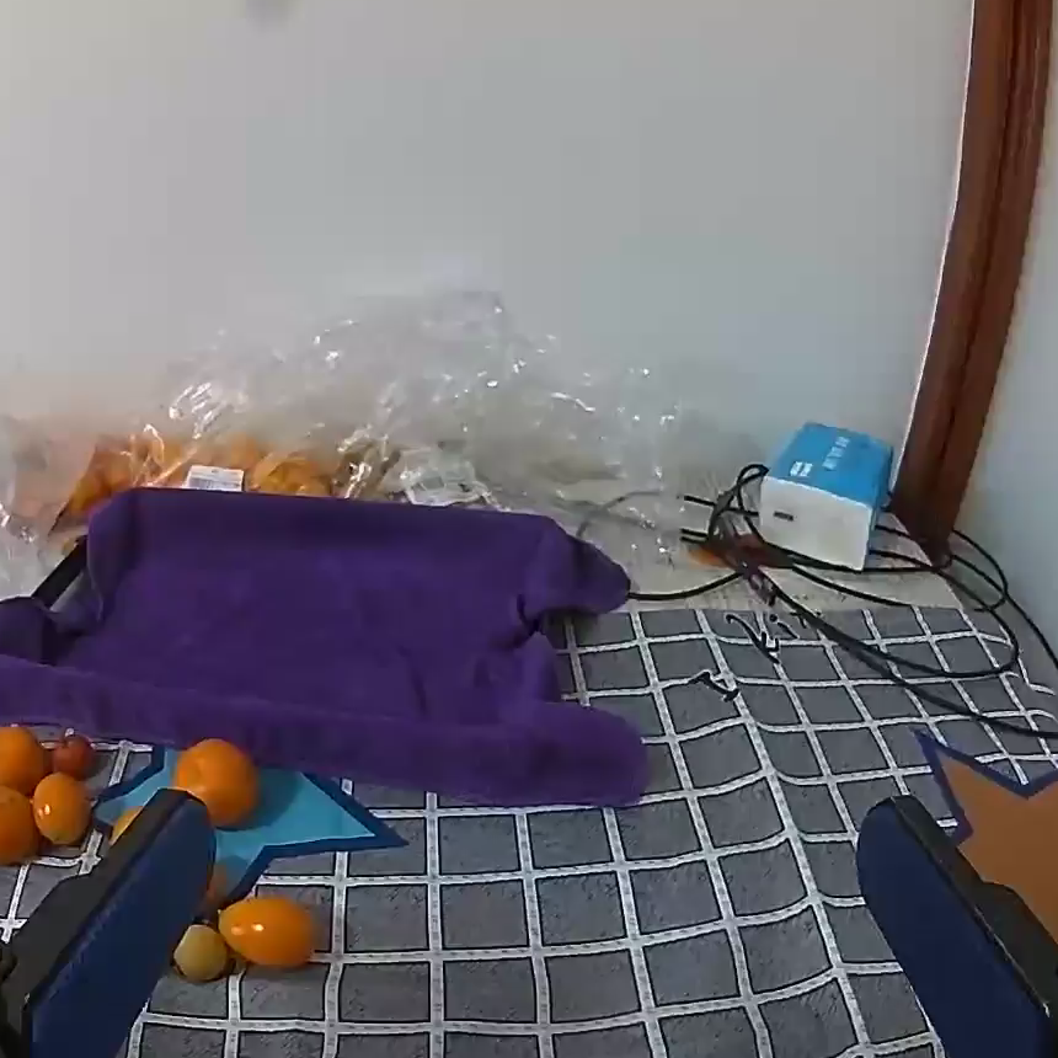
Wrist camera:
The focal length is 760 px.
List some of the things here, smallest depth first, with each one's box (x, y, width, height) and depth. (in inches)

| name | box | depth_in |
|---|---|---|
| orange fruit | [218, 896, 98, 72] | 10.5 |
| orange fruit | [32, 773, 59, 73] | 12.0 |
| orange fruit | [172, 738, 86, 90] | 12.7 |
| orange fruit | [50, 732, 45, 48] | 13.4 |
| blue and white box | [758, 422, 135, 148] | 20.9 |

